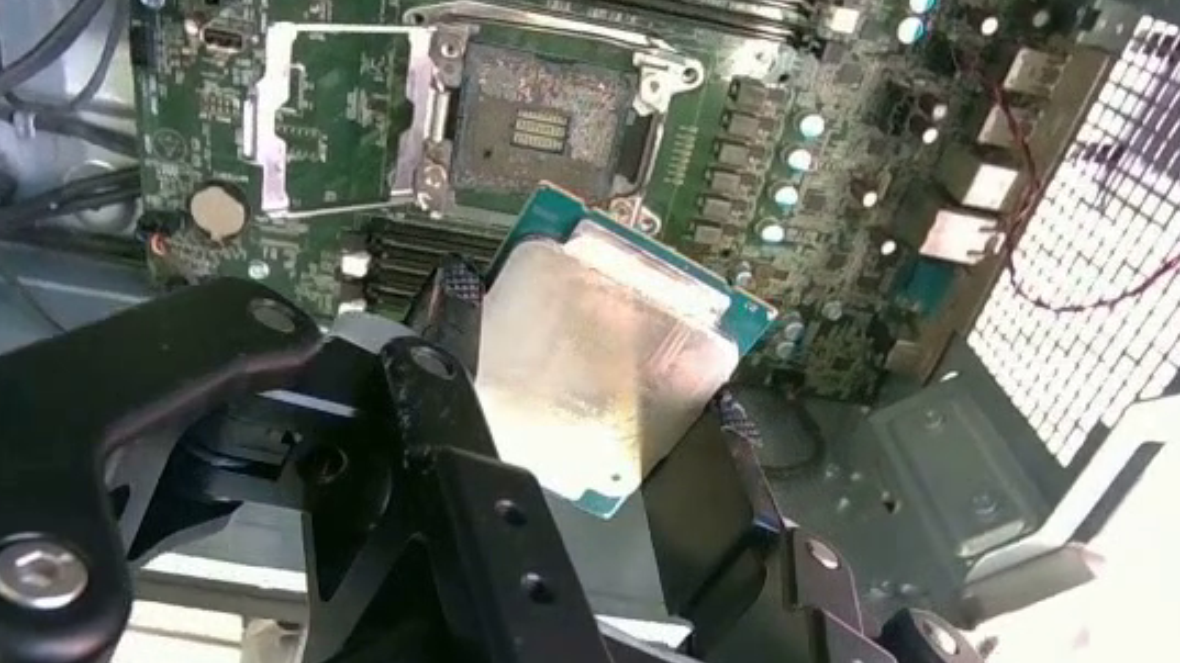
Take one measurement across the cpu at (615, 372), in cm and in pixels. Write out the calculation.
Physical span ≈ 4.2 cm
Endpoints: (485, 295), (695, 419)
Span in pixels = √((695 - 485)² + (419 - 295)²) = 244 px
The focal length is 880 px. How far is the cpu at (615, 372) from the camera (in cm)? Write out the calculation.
Distance from the camera = focal length · physical span / span in pixels = 880 · 4.2 / 244 = 15.1 cm
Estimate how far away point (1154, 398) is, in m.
0.211
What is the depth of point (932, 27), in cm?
28.5
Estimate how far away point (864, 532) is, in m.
0.299
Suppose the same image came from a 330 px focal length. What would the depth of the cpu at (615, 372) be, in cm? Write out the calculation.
Distance from the camera = focal length · physical span / span in pixels = 330 · 4.2 / 244 = 5.7 cm
